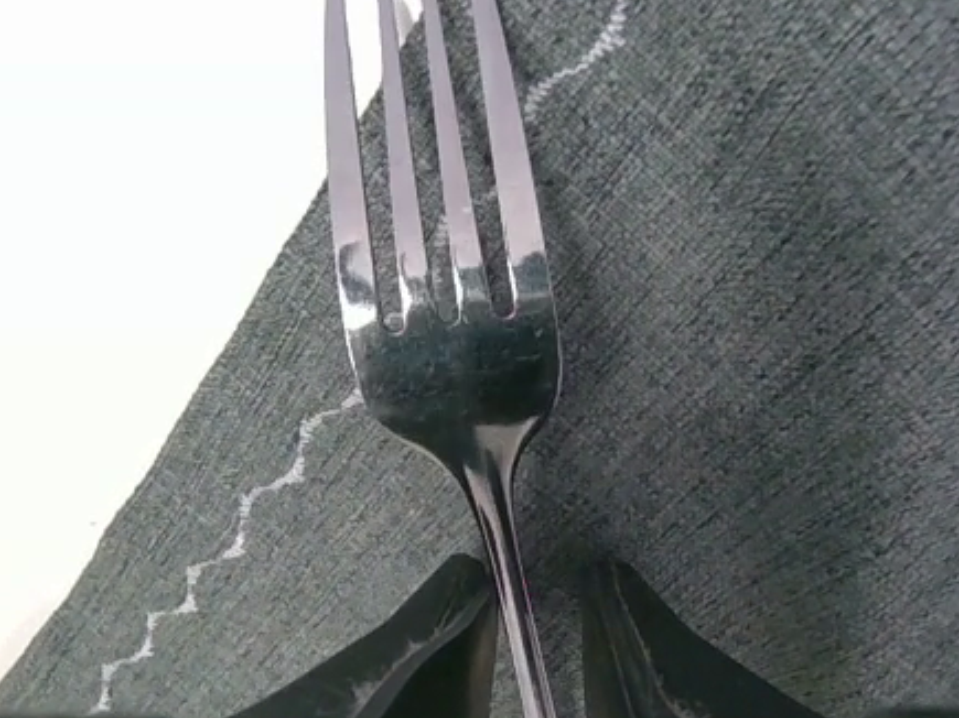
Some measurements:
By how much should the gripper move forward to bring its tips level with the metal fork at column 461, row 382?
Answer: 0.5 centimetres.
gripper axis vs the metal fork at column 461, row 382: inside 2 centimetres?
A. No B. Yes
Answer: A. No
